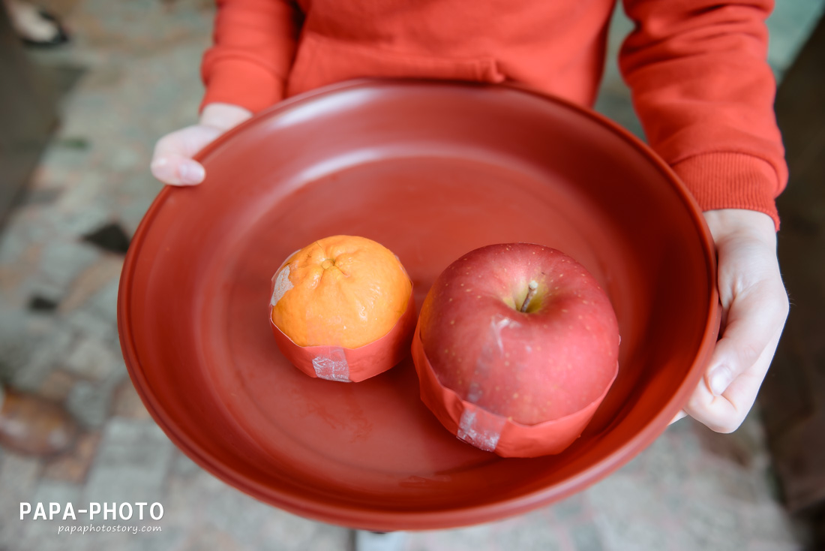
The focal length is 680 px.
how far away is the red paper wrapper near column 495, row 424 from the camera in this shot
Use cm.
30.0 cm

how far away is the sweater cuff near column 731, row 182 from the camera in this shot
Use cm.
38.6 cm

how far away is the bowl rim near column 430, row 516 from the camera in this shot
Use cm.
27.6 cm

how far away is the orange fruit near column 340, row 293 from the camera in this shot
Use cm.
33.0 cm

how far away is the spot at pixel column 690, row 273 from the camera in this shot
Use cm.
35.6 cm

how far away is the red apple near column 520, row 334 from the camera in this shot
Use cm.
29.9 cm

